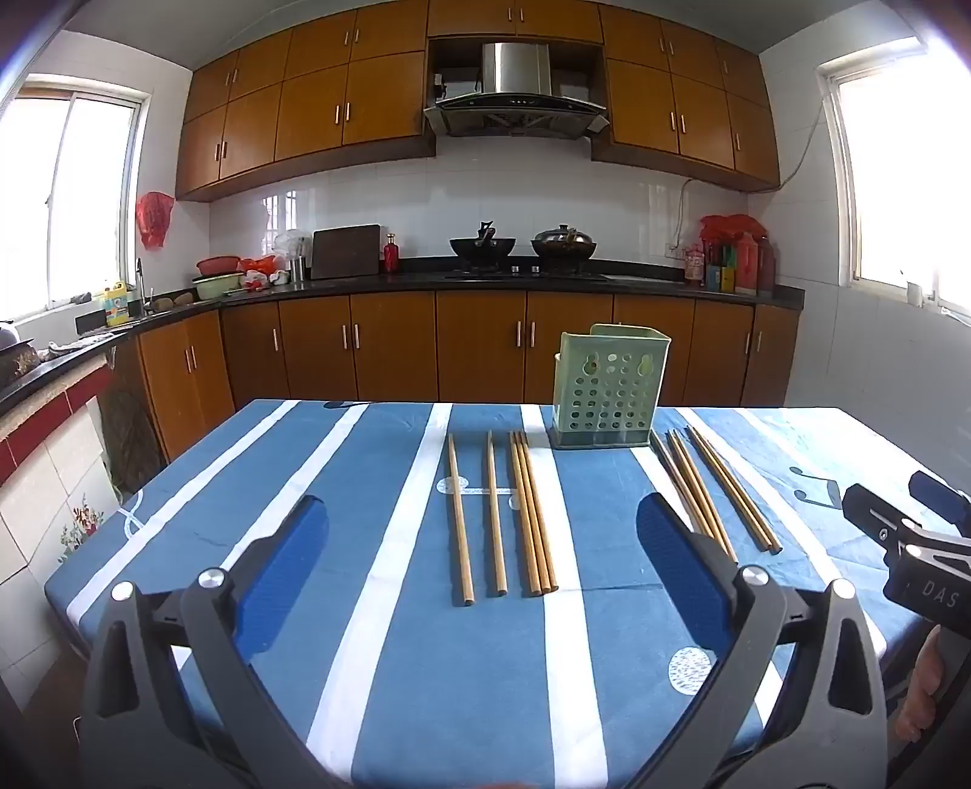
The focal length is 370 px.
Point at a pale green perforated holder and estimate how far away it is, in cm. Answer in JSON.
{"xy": [607, 395], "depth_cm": 41.6}
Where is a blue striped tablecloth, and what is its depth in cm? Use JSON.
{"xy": [395, 698], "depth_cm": 15.5}
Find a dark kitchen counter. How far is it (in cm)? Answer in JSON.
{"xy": [547, 280], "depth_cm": 149.6}
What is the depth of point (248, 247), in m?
1.921
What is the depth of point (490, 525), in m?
0.311
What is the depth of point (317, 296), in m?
1.475
